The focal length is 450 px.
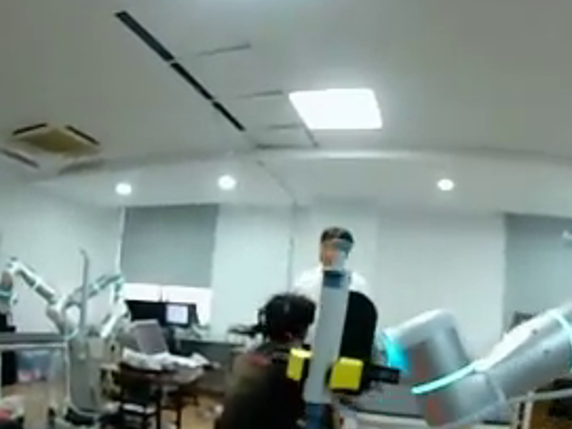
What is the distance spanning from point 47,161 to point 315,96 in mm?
3187

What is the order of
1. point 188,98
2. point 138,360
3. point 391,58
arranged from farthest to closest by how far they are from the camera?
point 188,98 → point 391,58 → point 138,360

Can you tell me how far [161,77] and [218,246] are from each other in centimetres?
328.8

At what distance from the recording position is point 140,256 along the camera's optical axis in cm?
615.0

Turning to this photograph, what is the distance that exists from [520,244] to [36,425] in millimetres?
5374

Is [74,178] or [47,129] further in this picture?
[74,178]

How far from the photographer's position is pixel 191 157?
4348 millimetres

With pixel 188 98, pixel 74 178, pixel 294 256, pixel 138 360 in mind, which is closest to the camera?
pixel 138 360

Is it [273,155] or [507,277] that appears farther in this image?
[507,277]

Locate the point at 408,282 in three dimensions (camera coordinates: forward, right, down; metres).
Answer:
(5.176, 1.464, 0.777)

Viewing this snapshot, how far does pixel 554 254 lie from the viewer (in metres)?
4.83

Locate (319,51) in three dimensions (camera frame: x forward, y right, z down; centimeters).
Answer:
(259.1, 20.3, -99.2)

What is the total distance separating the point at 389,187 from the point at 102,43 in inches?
130.34

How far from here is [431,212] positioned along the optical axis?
5.31m

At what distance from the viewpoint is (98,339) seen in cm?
283.6

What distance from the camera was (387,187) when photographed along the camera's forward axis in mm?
4798

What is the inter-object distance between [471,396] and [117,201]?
20.116ft

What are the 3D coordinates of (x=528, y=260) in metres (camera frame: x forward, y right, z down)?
(4.898, 2.960, 0.456)

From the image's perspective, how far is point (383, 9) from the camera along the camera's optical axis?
6.939 ft

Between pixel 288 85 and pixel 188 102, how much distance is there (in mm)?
796

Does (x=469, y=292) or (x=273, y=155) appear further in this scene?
(x=469, y=292)

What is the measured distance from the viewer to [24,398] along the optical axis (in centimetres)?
260.0

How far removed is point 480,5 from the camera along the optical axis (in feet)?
6.35
